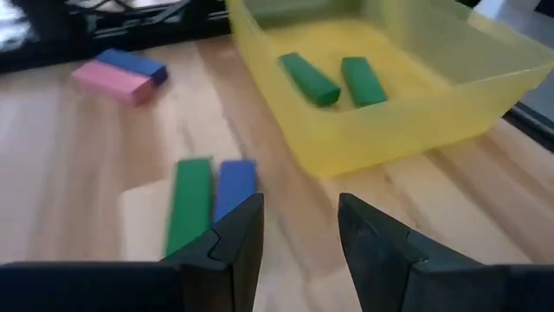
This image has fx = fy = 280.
The arm's lateral step to align the jaws with the green block at (191, 199) is 64 millimetres to the left.
The distance between the lens and the green block at (191, 199) is 173 millimetres.
